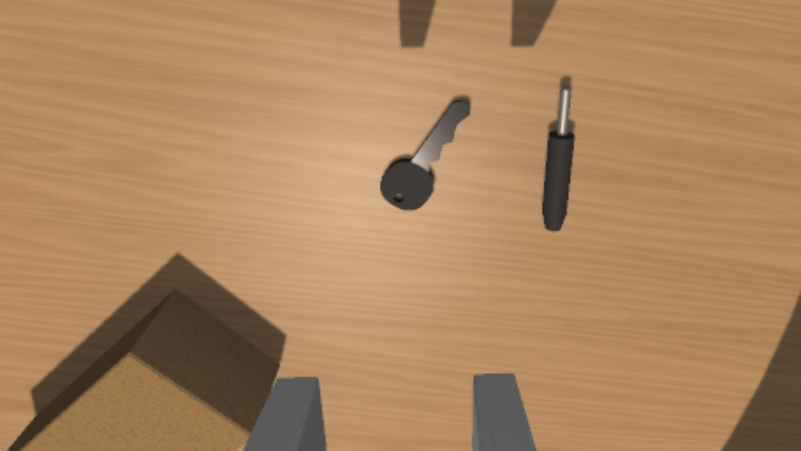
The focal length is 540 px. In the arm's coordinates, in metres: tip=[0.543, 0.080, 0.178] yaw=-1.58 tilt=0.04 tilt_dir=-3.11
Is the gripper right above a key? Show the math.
Key: at (416, 168)
Spot straight below the gripper: (416, 174)
Gap right in the image: about 0.000 m
Gap up in the image: about 0.003 m
Image right, in the arm's axes = (cos(yaw), sin(yaw)) = (cos(-1.58), sin(-1.58)) = (-0.009, -1.000)
Image up, in the arm's axes = (-sin(yaw), cos(yaw)) = (1.000, -0.009)
Move = gap right * image right + gap up * image up = 0.000 * (-0.009, -1.000) + 0.003 * (1.000, -0.009) = (0.003, 0.000) m
Target = tip + move = (0.543, 0.080) + (0.003, 0.000) = (0.546, 0.080) m
Length of the move = sqrt(0.003^2 + 0.000^2) = 0.003 m
Lined up (within 0.02 m)? 0.003 < 0.02, so yes
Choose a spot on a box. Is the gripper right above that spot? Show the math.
Box: at (143, 416)
Spot straight below the gripper: (416, 174)
Gap right in the image: about -0.104 m
Gap up in the image: about -0.083 m
Image right, in the arm's axes = (cos(yaw), sin(yaw)) = (cos(-1.58), sin(-1.58)) = (-0.009, -1.000)
Image up, in the arm's axes = (-sin(yaw), cos(yaw)) = (1.000, -0.009)
Move = gap right * image right + gap up * image up = -0.104 * (-0.009, -1.000) + (-0.083) * (1.000, -0.009) = (-0.082, 0.105) m
Target = tip + move = (0.543, 0.080) + (-0.082, 0.105) = (0.461, 0.185) m
Length of the move = sqrt((-0.082)^2 + 0.105^2) = 0.133 m
Lined up (within 0.02 m)? 0.133 >= 0.02, so no
